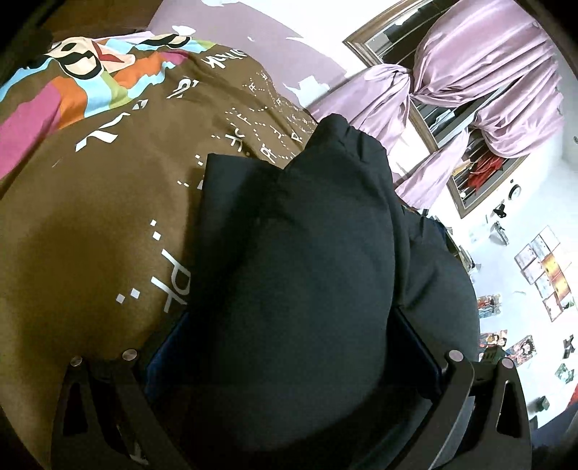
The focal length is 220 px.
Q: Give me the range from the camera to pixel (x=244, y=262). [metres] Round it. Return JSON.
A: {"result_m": 0.09}
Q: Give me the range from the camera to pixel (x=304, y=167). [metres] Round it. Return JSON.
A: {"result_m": 0.12}
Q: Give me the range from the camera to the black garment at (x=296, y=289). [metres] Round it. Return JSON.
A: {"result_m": 0.08}
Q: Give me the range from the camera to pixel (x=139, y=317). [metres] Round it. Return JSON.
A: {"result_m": 0.08}
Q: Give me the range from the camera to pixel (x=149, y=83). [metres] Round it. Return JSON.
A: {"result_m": 0.27}
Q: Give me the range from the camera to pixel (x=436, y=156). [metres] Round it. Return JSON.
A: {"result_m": 1.09}
